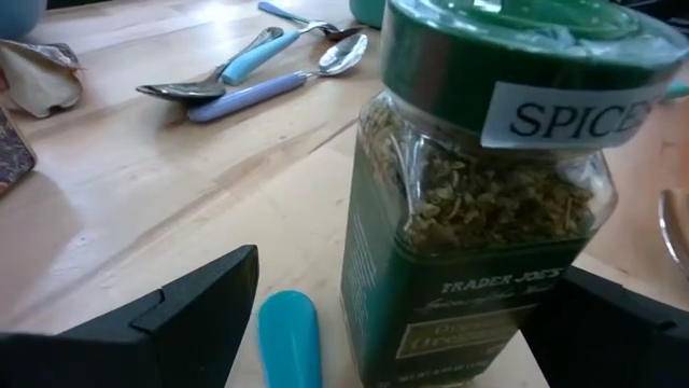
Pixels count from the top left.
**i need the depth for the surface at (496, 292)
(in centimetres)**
6.9 centimeters

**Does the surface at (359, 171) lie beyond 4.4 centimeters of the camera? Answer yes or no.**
Yes

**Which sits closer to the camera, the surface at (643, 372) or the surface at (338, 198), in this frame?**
The surface at (643, 372)

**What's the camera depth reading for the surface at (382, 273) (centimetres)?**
6.8 centimeters

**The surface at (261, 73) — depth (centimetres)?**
27.8 centimeters

